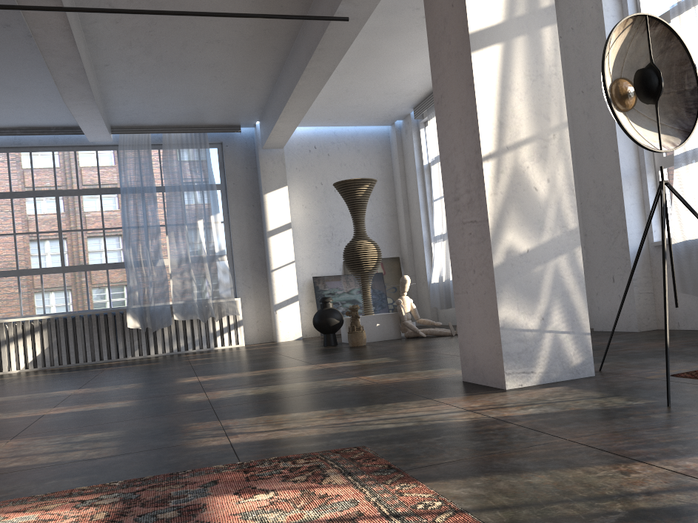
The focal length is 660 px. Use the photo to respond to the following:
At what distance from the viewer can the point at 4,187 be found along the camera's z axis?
11226 mm

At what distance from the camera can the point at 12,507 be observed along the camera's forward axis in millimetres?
2120

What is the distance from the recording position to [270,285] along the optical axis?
1197 cm

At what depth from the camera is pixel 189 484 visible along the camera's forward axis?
7.20 feet

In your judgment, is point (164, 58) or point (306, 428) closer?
point (306, 428)

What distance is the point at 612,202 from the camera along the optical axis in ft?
21.4

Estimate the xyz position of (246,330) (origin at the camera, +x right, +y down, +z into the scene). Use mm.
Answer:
(-1874, 1261, 12063)

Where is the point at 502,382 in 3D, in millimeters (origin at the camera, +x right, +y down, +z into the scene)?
(864, 681, 3615)

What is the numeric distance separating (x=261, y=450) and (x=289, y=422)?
23.2 inches

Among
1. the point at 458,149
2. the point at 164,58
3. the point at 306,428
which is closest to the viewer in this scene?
the point at 306,428

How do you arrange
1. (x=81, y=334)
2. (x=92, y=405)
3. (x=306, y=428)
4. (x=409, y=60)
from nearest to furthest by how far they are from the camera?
1. (x=306, y=428)
2. (x=92, y=405)
3. (x=409, y=60)
4. (x=81, y=334)

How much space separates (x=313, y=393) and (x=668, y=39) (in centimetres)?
295

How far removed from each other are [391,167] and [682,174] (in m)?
7.70

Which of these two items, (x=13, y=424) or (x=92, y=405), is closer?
(x=13, y=424)

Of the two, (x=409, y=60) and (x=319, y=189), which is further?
(x=319, y=189)

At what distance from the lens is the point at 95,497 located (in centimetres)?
214

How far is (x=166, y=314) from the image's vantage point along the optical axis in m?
11.0

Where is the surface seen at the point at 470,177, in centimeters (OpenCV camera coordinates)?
(71, -49, 382)

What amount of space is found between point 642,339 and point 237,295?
798 centimetres

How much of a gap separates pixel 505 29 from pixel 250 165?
29.5 feet

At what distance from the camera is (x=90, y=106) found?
8.97 m

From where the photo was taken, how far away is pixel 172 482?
2.24 m

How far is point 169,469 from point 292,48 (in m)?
7.13
